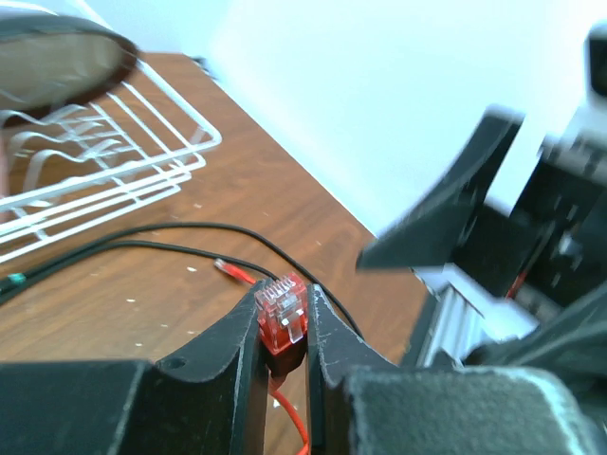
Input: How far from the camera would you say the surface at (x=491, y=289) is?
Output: 21.9 centimeters
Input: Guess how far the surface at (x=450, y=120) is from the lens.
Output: 64.6 centimeters
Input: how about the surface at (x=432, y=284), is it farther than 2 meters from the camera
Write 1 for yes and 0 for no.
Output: 0
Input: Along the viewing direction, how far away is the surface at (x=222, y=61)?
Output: 82.4 centimeters
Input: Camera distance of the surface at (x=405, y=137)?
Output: 69.4 centimeters
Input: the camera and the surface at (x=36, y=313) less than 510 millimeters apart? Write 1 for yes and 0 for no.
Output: 1
